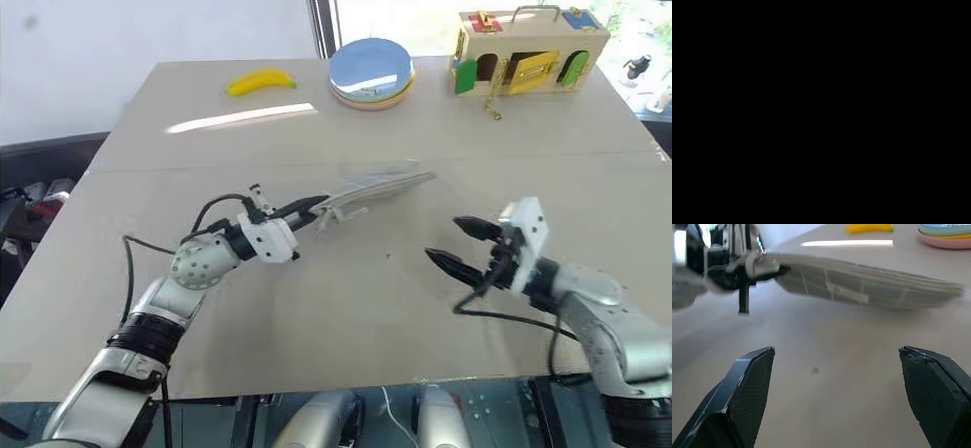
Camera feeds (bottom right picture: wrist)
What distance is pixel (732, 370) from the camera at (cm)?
6.9 centimeters
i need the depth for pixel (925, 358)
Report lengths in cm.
7.5 centimeters
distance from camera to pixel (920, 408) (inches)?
3.0 inches
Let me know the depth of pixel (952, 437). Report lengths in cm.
6.0 centimeters
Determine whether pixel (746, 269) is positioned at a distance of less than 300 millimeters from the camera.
yes
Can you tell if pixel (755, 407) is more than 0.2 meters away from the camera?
no
